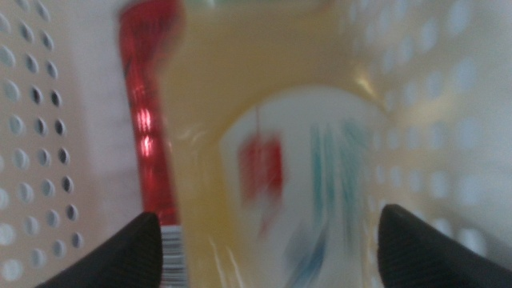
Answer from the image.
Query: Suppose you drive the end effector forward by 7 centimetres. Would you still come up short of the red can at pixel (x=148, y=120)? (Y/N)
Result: Y
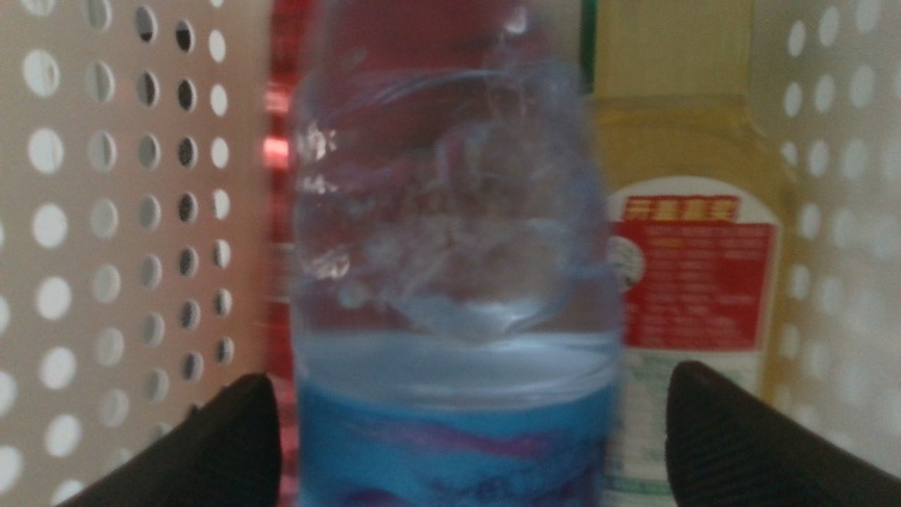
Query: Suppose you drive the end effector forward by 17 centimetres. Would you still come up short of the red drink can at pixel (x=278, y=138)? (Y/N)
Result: N
